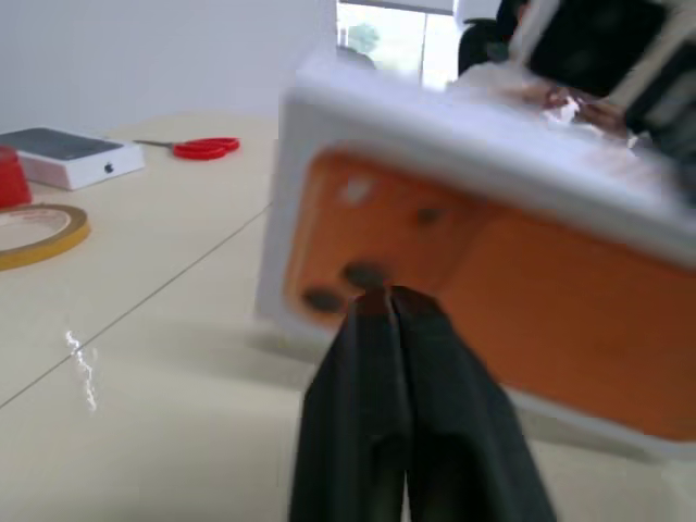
Q1. So how far away from us is the surface at x=79, y=262 in this picture? Report lengths in centimeters. Answer in JSON.
A1. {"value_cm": 31.0}

Q2. distance camera the surface at x=281, y=222
Report lengths in centimeters. Answer in JSON.
A2. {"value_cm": 12.7}

Q3. Which one is farther, camera-wise: the surface at x=153, y=272 or the surface at x=571, y=17? Answer in JSON.
A3. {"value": "surface at x=153, y=272"}

Q4. how much further is the surface at x=37, y=207 than the surface at x=338, y=176 from the cam
Report lengths in centimeters. Answer in JSON.
A4. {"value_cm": 25.9}

